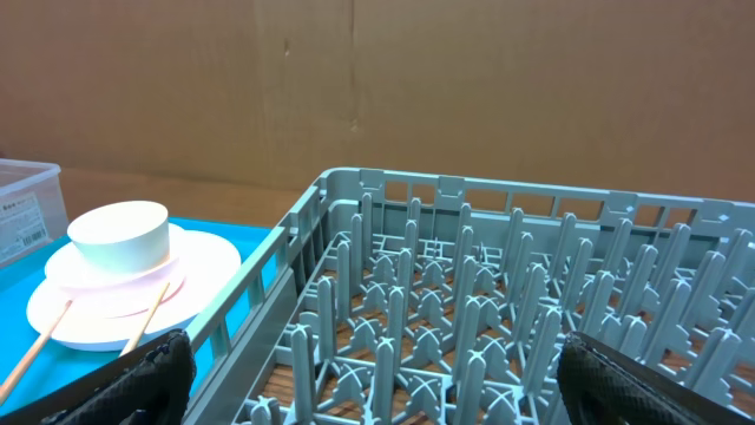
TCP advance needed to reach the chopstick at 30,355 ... 5 in
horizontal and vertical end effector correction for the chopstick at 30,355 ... Left by 10 in; down by 6 in
